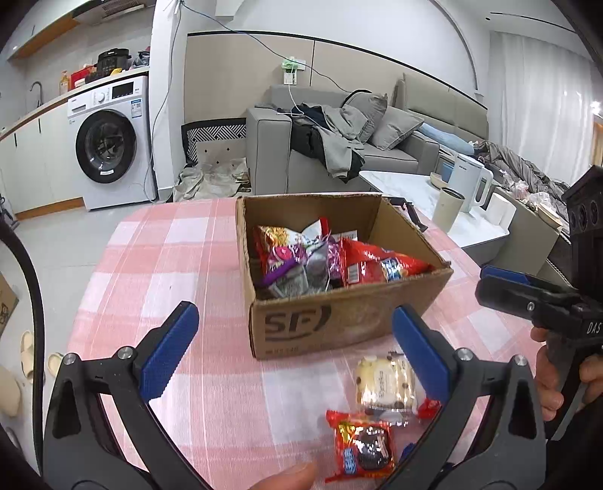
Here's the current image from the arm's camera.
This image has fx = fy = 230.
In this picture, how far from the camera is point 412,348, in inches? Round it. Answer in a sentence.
The z-distance from the camera to point 412,348 is 3 in.
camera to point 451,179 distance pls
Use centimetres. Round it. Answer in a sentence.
Looking through the camera, point 451,179 is about 103 cm away.
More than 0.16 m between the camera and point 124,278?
Yes.
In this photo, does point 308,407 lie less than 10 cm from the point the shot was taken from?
No.
